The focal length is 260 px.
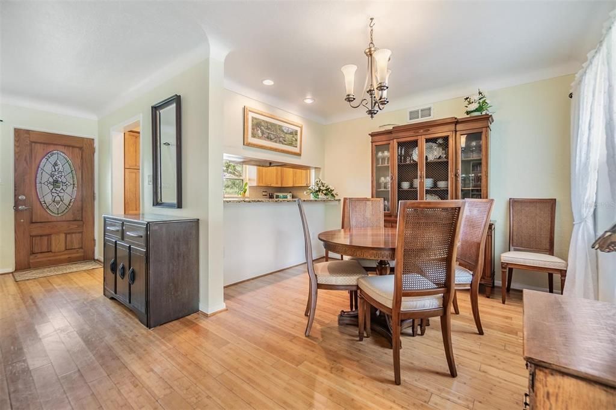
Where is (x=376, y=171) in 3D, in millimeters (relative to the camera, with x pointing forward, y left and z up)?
(3928, -1039, 504)

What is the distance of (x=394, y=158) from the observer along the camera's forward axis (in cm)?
364

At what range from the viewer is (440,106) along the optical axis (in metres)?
3.62

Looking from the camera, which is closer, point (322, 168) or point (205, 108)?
point (205, 108)

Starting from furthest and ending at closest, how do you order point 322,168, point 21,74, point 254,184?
1. point 254,184
2. point 322,168
3. point 21,74

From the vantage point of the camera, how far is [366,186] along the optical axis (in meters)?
4.33

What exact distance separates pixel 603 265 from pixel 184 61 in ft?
13.2

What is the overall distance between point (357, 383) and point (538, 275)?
277 centimetres

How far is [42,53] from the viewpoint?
2.58 m

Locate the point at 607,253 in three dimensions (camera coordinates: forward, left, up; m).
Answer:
(1.94, -2.23, -0.37)

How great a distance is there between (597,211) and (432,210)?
6.23 ft

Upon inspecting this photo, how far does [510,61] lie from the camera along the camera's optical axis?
2770 millimetres

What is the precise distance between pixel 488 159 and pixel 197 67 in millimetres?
3292

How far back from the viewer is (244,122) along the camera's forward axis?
11.1 ft

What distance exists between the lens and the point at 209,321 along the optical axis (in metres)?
2.29

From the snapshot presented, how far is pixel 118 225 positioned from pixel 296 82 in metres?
2.55

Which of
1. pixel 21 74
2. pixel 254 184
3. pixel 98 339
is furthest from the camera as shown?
pixel 254 184

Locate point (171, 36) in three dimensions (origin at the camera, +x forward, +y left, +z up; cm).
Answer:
(232, 121, 150)

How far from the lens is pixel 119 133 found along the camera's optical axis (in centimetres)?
397

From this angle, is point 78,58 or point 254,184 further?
point 254,184

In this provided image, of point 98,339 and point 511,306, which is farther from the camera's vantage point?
point 511,306

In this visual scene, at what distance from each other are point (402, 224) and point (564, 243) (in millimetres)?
2648

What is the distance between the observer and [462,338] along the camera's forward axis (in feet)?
6.59
